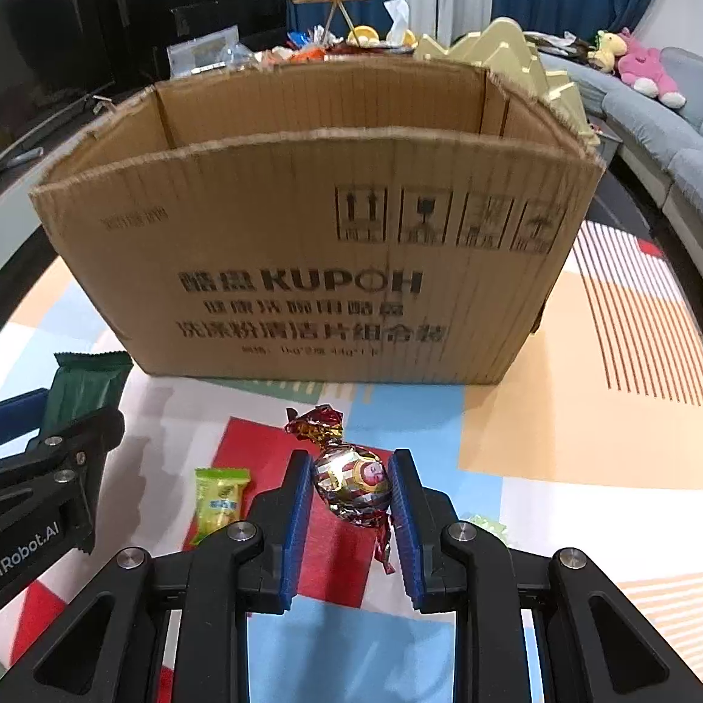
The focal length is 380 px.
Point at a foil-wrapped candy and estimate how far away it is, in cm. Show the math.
Position in the image: (349, 477)
Endpoints: (325, 503), (378, 458)
Apparent size = √((378 − 325)² + (503 − 458)²) = 70 px
Physical size ≈ 2.2 cm
Depth = focal length × physical size ÷ apparent size = 380 × 2.2 ÷ 70 = 11.9 cm
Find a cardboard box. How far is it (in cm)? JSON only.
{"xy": [349, 219], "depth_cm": 12.2}
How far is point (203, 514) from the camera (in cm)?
16.4
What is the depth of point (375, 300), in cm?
15.7
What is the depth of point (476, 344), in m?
0.180
